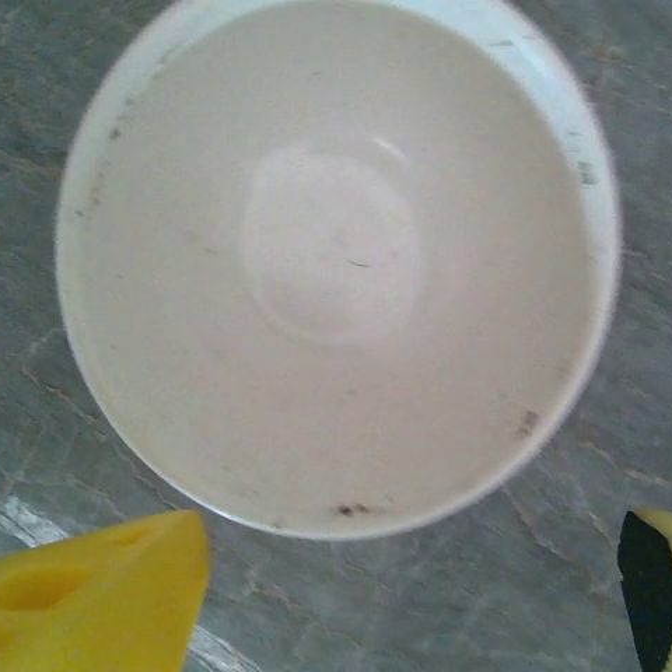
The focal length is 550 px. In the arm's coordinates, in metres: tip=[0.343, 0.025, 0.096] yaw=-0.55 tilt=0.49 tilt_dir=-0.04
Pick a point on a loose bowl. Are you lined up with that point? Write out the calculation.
Loose bowl: at (333, 259)
Going straight down, the gripper lands at: (340, 453)
Error right in the picture ≈ 0.009 m
Error up in the picture ≈ 0.043 m
Picture right, in the arm's axes = (cos(yaw), sin(yaw)) = (cos(-0.55), sin(-0.55)) = (0.853, -0.523)
Picture up, in the arm's axes = (-sin(yaw), cos(yaw)) = (0.523, 0.853)
Move = error right × picture right + error up × picture up = 0.009 × (0.853, -0.523) + 0.043 × (0.523, 0.853) = (0.030, 0.032) m
Target = tip + move = (0.343, 0.025) + (0.030, 0.032) = (0.373, 0.057) m
Length of the move = √(0.030² + 0.032²) = 0.044 m
Lined up (within 0.02 m)? 0.044 ≥ 0.02, so no
